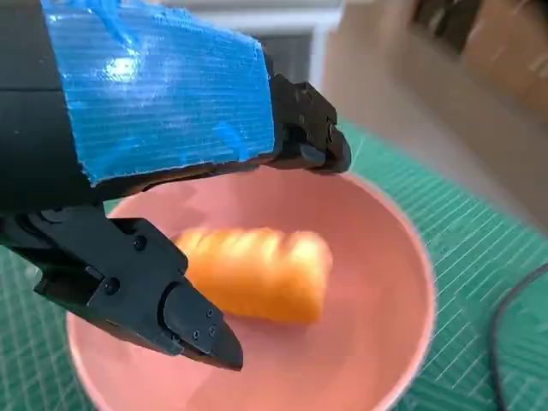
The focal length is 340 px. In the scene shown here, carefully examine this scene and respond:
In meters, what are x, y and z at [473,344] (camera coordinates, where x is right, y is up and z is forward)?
(0.157, -0.107, 0.260)

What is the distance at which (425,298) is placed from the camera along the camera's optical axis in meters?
0.186

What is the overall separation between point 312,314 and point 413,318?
2.49 inches

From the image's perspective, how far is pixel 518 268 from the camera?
0.315m

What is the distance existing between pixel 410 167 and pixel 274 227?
237mm

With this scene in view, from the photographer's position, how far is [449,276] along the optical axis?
0.309 metres

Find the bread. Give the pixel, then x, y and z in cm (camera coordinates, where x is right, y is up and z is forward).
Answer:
[258,272], at (-1.0, -4.3, 22.0)

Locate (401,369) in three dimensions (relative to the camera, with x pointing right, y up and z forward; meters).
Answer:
(0.061, -0.077, 0.159)

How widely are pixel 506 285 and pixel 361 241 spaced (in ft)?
0.500

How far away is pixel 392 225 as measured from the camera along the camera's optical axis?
9.45 inches

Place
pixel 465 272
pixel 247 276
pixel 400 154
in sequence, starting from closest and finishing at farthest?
1. pixel 247 276
2. pixel 465 272
3. pixel 400 154

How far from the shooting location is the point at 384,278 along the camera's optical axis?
0.238m

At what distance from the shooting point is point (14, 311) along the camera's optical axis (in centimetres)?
28.1

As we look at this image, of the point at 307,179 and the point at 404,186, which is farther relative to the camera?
the point at 404,186

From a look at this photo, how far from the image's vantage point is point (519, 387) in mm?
235

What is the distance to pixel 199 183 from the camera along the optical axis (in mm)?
267

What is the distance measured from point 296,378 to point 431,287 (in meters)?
0.110

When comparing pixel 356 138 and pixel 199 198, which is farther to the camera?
pixel 356 138
